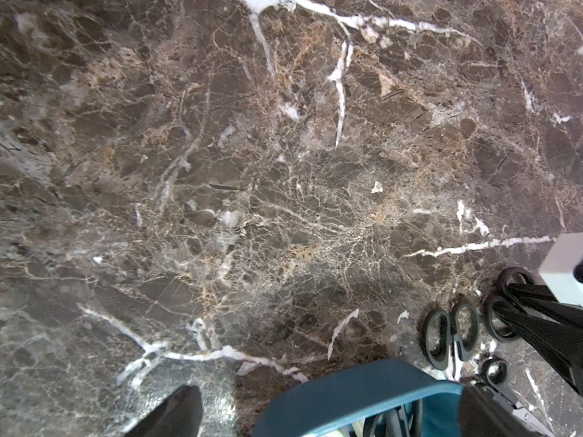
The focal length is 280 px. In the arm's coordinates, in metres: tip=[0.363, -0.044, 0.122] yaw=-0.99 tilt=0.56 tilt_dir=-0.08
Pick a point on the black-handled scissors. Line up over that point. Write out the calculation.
Black-handled scissors: at (458, 338)
Spot straight below the gripper: (273, 315)
Gap right in the image ≈ 0.159 m
Gap up in the image ≈ -0.033 m
Image right, in the arm's axes = (cos(yaw), sin(yaw)) = (cos(-0.99), sin(-0.99)) = (0.549, -0.836)
Image up, in the arm's axes = (-sin(yaw), cos(yaw)) = (0.836, 0.549)
Move = gap right · image right + gap up · image up = 0.159 · (0.549, -0.836) + (-0.033) · (0.836, 0.549) = (0.060, -0.151) m
Goal = tip + move = (0.363, -0.044) + (0.060, -0.151) = (0.423, -0.195) m
Length of the move = √(0.060² + (-0.151)²) = 0.162 m
Lined up already (within 0.02 m)? 0.162 ≥ 0.02, so no
